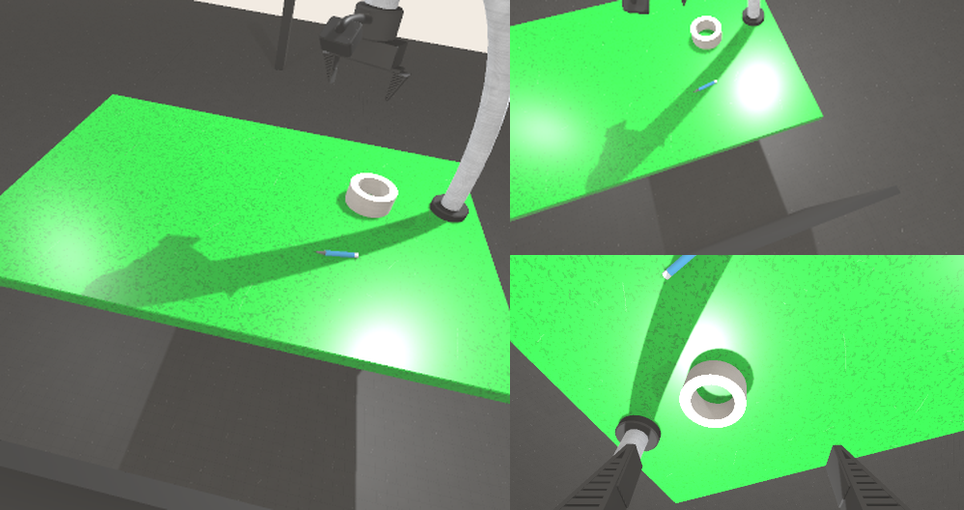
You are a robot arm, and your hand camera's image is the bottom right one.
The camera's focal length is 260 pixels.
> Tell me how much more distant the spot at pixel 791,402 is than the marker near 687,256.
0.138m
> the spot at pixel 947,424 further than 1m from cam
Yes or no?
no
> Do you think the spot at pixel 864,277 or the spot at pixel 943,478 is closer to the camera?
the spot at pixel 864,277
